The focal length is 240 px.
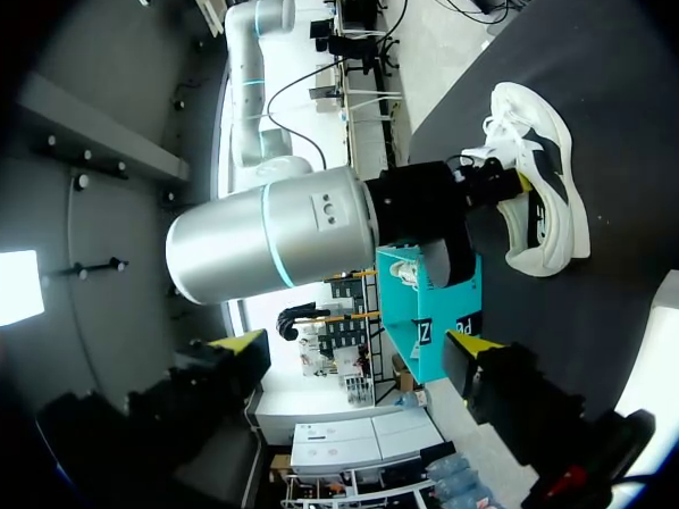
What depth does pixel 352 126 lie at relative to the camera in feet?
8.487

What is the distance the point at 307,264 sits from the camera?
0.183m

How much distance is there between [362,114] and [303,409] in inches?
177.57

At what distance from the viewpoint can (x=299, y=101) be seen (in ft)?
10.163

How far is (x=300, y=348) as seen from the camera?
3.479 metres

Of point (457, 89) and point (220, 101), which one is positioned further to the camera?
point (220, 101)

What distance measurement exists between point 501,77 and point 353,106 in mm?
2942

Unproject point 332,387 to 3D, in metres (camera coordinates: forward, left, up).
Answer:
(3.538, 0.148, -2.216)

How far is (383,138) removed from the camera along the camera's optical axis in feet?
10.682

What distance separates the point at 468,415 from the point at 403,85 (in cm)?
365.6

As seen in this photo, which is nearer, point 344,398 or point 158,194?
point 158,194

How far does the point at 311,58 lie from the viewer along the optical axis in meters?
2.970

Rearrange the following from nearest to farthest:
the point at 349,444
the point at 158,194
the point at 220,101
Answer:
the point at 349,444, the point at 158,194, the point at 220,101

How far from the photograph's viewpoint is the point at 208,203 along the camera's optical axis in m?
0.192

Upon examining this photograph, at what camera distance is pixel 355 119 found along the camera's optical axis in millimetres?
3163

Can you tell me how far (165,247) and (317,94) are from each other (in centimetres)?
293.0

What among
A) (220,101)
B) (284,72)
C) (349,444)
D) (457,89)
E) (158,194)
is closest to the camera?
(457,89)

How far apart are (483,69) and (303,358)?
3.871 meters

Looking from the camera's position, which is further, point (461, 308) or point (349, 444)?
point (349, 444)

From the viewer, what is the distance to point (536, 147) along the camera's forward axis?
7.64 inches

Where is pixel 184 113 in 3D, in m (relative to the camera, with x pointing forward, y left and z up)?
(2.674, 2.478, 2.182)

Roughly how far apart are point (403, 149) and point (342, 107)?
102.5 centimetres

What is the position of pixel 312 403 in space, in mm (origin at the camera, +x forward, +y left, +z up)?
(3128, 436, -2277)
